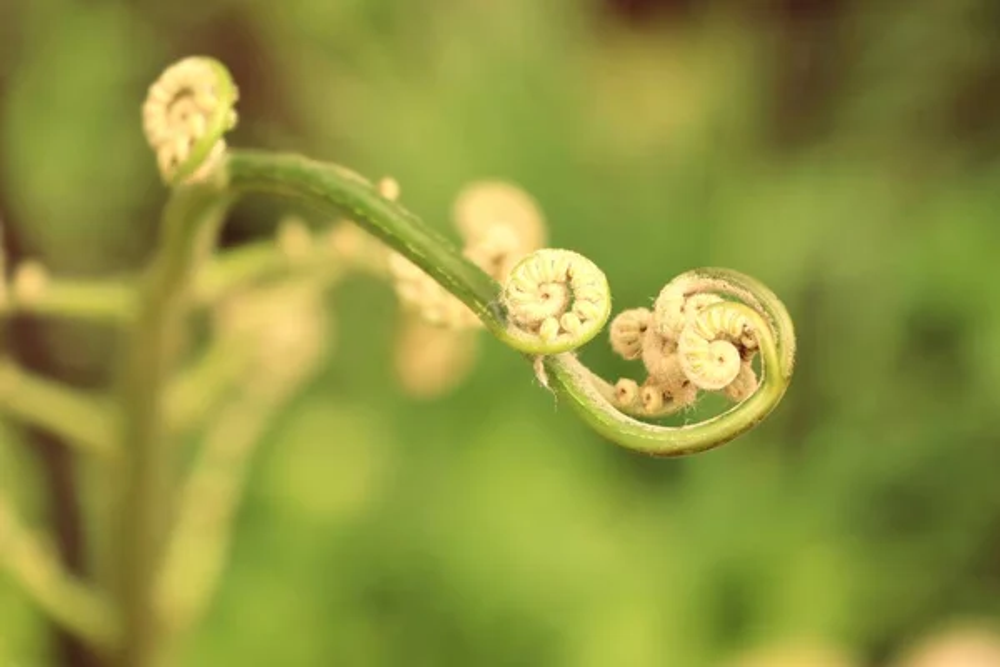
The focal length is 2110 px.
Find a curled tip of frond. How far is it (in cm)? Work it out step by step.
Pixel: (699, 342)
Endpoints: (612, 394), (782, 307)
Apparent size = √((782 - 612)² + (394 - 307)²) = 191 px
Real size ≈ 1.8 cm
Depth = focal length × real size / apparent size = 2110 × 1.8 / 191 = 19.9 cm
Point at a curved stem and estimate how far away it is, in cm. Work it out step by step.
Pixel: (487, 300)
Endpoints: (232, 160), (767, 411)
Apparent size = √((767 - 232)² + (411 - 160)²) = 591 px
Real size ≈ 5.5 cm
Depth = focal length × real size / apparent size = 2110 × 5.5 / 591 = 19.6 cm
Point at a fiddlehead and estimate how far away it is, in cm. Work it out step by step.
Pixel: (522, 289)
Endpoints: (147, 109), (777, 399)
Apparent size = √((777 - 147)² + (399 - 109)²) = 694 px
Real size ≈ 6.4 cm
Depth = focal length × real size / apparent size = 2110 × 6.4 / 694 = 19.5 cm
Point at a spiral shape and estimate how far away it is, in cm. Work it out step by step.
Pixel: (189, 117)
Endpoints: (175, 184), (202, 57)
Apparent size = √((202 - 175)² + (184 - 57)²) = 130 px
Real size ≈ 1.3 cm
Depth = focal length × real size / apparent size = 2110 × 1.3 / 130 = 21.1 cm
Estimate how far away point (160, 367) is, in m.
0.256
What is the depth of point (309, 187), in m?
0.204
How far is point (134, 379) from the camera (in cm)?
25.9
